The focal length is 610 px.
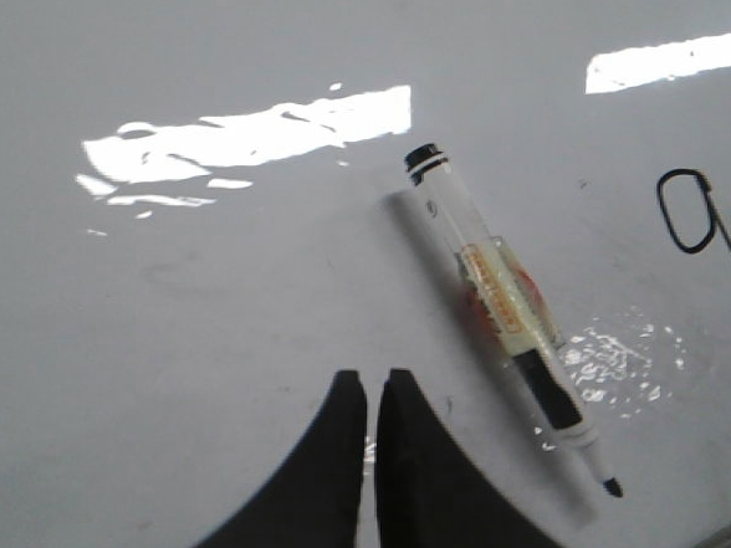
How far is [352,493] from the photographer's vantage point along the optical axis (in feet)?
0.250

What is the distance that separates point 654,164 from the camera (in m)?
0.279

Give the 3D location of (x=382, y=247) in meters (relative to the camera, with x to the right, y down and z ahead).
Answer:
(0.006, -0.010, 0.223)

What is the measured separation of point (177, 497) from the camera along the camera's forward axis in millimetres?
182

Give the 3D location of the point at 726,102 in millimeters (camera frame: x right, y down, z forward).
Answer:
(182, -87, 305)

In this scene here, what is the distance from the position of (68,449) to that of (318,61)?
0.155 metres

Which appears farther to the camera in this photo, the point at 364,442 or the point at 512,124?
the point at 512,124

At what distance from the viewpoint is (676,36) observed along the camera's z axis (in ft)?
1.002

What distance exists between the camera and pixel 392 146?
23.4 cm

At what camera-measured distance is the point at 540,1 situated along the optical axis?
279 millimetres

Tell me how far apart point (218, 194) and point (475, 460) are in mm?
126

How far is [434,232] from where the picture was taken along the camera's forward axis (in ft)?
0.761

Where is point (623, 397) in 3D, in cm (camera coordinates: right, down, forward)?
(10.1, 4.8, 24.2)

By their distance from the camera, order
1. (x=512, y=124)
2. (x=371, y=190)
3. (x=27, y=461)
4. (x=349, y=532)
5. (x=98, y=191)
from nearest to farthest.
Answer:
(x=349, y=532), (x=27, y=461), (x=98, y=191), (x=371, y=190), (x=512, y=124)

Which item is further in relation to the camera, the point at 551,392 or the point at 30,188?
the point at 551,392

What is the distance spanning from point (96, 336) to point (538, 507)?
0.156 m

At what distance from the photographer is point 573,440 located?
210mm

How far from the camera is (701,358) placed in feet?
0.855

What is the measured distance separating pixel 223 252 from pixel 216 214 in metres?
0.013

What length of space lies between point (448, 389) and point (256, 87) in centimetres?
12.8

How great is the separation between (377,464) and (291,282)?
0.110 metres

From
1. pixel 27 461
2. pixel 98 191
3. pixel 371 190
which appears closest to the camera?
pixel 27 461

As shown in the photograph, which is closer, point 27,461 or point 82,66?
point 27,461
